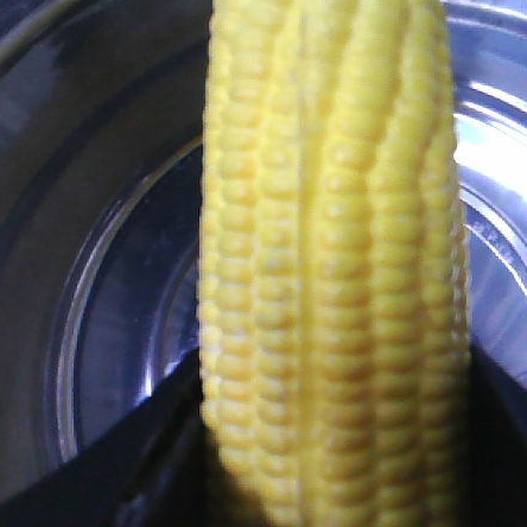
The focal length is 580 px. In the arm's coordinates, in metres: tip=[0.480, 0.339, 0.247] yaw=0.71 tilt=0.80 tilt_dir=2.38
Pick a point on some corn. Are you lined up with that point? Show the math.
Corn: pixel (331, 253)
Going straight down, the gripper lands at: (336, 388)
Offset right in the image ≈ 0.004 m
Offset up in the image ≈ 0.011 m
Image right, in the arm's axes = (cos(yaw), sin(yaw)) = (cos(0.71), sin(0.71)) = (0.758, 0.652)
Image up, in the arm's axes = (-sin(yaw), cos(yaw)) = (-0.652, 0.758)
Move = offset right * image right + offset up * image up = 0.004 * (0.758, 0.652) + 0.011 * (-0.652, 0.758) = (-0.004, 0.011) m
Target = tip + move = (0.480, 0.339) + (-0.004, 0.011) = (0.476, 0.350) m
Length of the move = sqrt((-0.004)^2 + 0.011^2) = 0.012 m
Lined up (within 0.02 m)? 0.012 < 0.02, so yes
